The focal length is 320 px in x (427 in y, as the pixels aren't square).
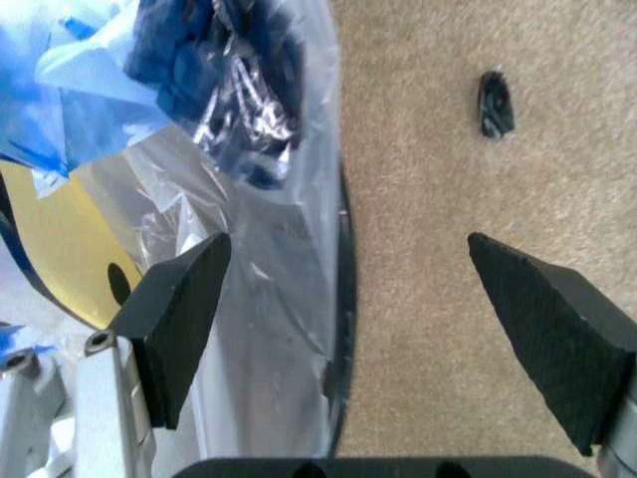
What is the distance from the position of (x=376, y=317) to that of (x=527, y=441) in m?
0.182

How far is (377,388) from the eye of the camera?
368mm

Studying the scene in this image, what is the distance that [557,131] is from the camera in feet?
1.087

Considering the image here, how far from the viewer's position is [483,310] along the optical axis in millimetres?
344

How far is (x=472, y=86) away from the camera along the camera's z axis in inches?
13.76

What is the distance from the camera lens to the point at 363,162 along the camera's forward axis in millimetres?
373

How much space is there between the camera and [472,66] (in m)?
0.350

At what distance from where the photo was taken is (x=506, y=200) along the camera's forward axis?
341 mm

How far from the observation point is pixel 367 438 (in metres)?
0.371

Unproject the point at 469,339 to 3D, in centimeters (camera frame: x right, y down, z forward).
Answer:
(16.8, 7.9, 34.7)

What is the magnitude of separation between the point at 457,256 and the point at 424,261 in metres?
0.035

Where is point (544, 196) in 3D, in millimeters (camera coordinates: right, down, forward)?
(241, -35, 333)

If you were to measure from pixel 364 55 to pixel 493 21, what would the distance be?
5.48 inches

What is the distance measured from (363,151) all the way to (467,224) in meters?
0.128

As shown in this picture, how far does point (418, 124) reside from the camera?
14.20 inches

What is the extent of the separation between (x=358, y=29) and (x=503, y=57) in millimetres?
159

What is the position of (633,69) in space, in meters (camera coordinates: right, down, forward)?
(0.319, -0.128, 0.319)

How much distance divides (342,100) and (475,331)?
0.800ft
